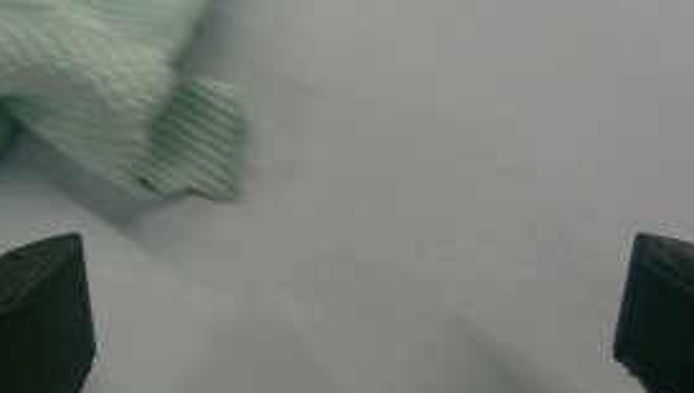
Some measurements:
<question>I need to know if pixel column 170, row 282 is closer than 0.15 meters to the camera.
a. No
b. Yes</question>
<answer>b</answer>
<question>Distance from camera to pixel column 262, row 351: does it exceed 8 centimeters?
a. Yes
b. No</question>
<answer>a</answer>
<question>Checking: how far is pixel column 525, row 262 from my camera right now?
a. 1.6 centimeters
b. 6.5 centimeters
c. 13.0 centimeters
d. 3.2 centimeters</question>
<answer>c</answer>
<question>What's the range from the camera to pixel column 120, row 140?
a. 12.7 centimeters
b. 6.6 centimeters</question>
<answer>a</answer>
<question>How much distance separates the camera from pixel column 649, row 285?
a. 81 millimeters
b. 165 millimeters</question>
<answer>a</answer>
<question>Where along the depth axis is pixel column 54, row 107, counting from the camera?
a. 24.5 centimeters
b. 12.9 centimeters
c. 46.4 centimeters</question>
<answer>b</answer>
